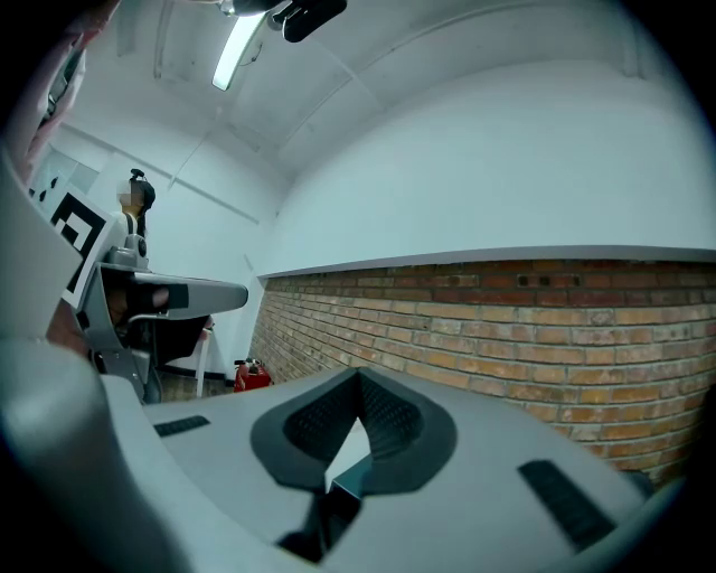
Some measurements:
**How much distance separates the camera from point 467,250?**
about 456 mm

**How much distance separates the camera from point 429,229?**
about 562 mm

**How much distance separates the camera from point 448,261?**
about 560 mm

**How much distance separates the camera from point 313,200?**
about 1392 mm

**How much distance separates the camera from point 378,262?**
about 723 mm

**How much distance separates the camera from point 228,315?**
about 1680 mm

